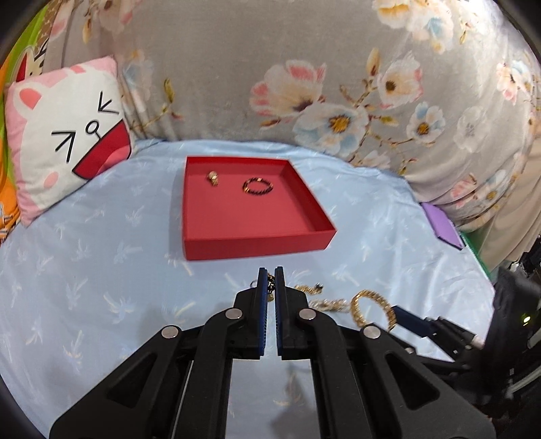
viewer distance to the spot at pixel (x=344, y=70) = 0.401m
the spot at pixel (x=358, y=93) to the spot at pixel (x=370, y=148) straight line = 0.209m
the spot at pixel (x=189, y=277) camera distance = 0.262m
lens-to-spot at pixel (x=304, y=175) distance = 0.524m
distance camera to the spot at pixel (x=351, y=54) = 0.361m
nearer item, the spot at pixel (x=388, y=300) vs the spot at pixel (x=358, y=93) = the spot at pixel (x=388, y=300)
